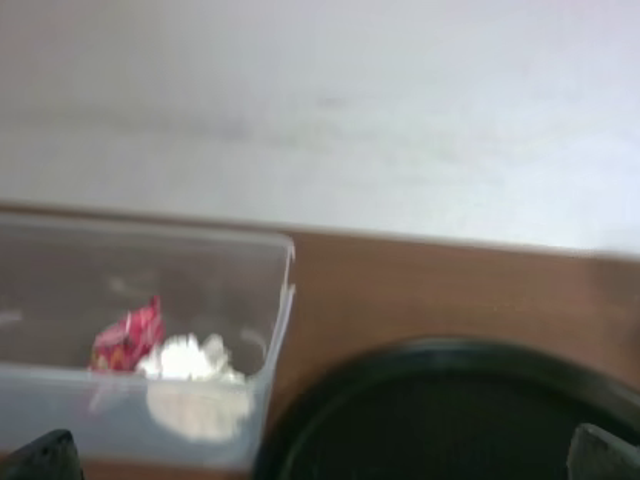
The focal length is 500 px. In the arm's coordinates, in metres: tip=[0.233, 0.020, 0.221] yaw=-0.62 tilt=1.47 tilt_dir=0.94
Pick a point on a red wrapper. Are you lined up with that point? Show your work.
Red wrapper: pixel (126, 340)
Where the gripper would land if it went straight down: below the picture
Error right in the picture ≈ -0.152 m
Error up in the picture ≈ 0.258 m
Picture right, in the arm's axes = (cos(yaw), sin(yaw)) = (cos(-0.62), sin(-0.62)) = (0.814, -0.581)
Picture up, in the arm's axes = (-sin(yaw), cos(yaw)) = (0.581, 0.814)
Move = error right × picture right + error up × picture up = -0.152 × (0.814, -0.581) + 0.258 × (0.581, 0.814) = (0.026, 0.298) m
Target = tip + move = (0.233, 0.020) + (0.026, 0.298) = (0.259, 0.318) m
Length of the move = √(0.026² + 0.298²) = 0.299 m
Lined up (within 0.02 m)? 0.299 ≥ 0.02, so no
